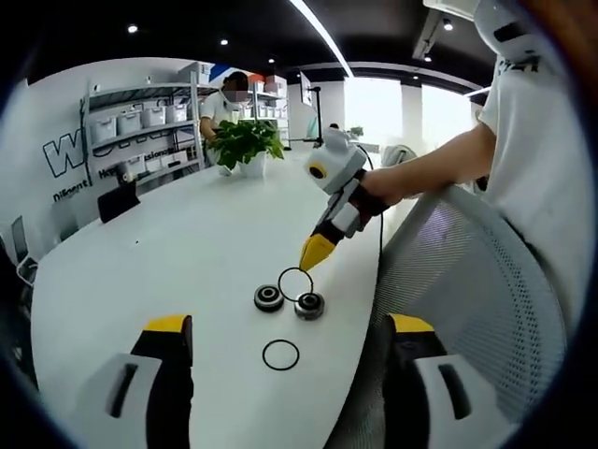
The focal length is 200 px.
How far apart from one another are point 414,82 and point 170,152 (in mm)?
6255

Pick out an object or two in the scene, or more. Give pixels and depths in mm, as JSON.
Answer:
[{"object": "potted plant", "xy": [244, 142], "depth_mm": 816}]

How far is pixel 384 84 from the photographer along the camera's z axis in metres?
4.147

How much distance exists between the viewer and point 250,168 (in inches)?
35.58

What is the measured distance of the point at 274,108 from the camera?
4023 millimetres

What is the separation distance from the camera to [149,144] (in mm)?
2018

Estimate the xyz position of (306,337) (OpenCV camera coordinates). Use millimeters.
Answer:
(14, 140, 223)

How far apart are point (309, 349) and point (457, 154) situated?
35.9 centimetres

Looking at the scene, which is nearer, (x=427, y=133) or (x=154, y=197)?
(x=154, y=197)

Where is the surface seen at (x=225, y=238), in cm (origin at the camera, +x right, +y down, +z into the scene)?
(-16.3, 2.5, 44.4)

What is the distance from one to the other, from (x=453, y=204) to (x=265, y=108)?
14.550 feet

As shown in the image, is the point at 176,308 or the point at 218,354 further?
the point at 176,308

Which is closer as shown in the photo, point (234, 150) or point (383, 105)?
point (234, 150)

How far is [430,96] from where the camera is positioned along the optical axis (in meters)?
3.720

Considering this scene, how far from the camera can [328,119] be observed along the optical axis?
520.7 cm

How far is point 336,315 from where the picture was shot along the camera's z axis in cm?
25.1

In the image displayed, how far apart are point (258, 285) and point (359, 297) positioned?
16.2cm

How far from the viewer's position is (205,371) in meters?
0.171
